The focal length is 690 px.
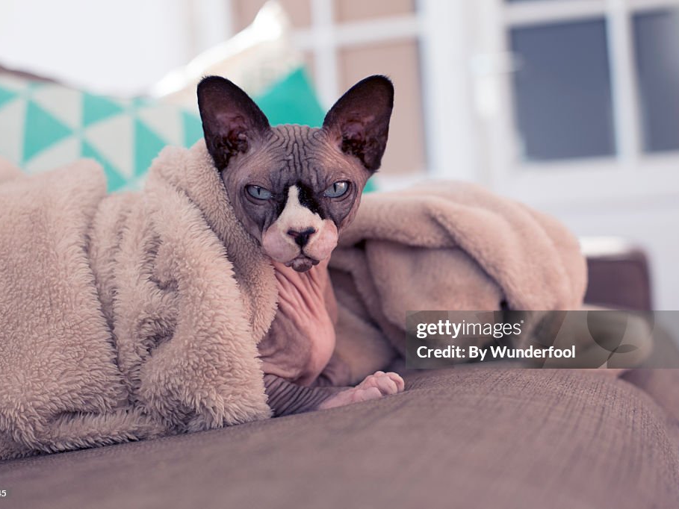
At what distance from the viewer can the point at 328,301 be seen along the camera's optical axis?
86cm

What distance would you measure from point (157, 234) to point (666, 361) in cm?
82

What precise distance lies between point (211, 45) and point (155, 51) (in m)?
0.17

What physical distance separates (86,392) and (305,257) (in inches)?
10.5

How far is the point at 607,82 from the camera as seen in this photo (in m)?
2.17

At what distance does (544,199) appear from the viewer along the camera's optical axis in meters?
2.08

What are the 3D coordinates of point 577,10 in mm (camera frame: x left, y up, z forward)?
(-714, 735, 2091)

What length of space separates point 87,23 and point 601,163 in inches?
64.4

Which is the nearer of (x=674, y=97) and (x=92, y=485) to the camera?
(x=92, y=485)

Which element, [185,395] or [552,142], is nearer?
[185,395]

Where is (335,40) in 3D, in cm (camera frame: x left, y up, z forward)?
(1, 67, 217)

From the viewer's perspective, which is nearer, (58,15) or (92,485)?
(92,485)

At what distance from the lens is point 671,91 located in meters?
2.14

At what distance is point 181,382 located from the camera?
0.68 metres

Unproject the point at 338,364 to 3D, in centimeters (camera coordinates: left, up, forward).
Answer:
(0, -14, 87)

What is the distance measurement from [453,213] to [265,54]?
674 millimetres

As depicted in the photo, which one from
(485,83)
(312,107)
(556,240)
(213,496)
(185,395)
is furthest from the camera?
(485,83)

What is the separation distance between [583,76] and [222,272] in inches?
71.5

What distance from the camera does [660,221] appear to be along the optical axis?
1.98m

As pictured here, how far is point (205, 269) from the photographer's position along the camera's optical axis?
0.70 meters

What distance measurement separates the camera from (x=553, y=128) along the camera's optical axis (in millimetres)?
2220

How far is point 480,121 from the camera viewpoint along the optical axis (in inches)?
82.6

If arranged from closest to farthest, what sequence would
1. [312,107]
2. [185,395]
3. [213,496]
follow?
[213,496] < [185,395] < [312,107]
